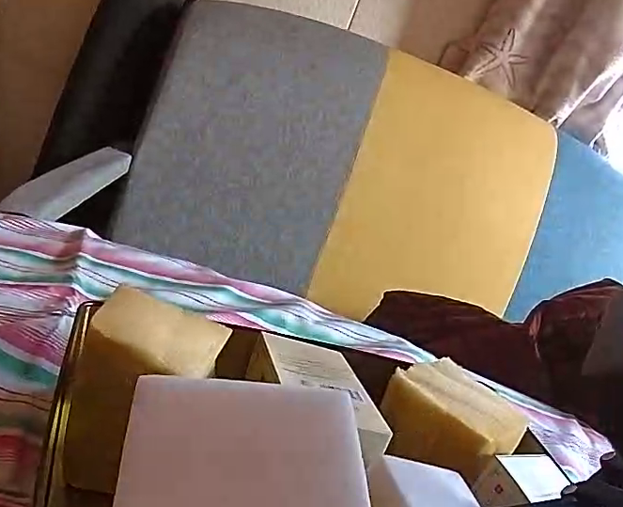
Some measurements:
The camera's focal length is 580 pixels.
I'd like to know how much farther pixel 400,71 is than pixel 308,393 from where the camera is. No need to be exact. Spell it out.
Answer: Ninety-two centimetres.
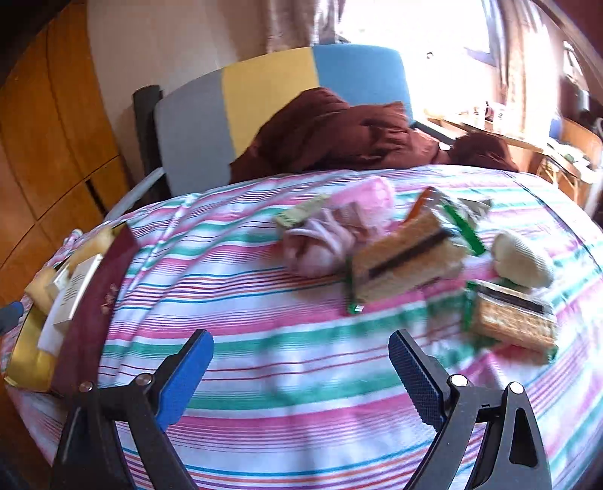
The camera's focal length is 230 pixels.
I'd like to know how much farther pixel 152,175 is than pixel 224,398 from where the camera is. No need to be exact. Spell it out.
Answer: Sixty-eight centimetres.
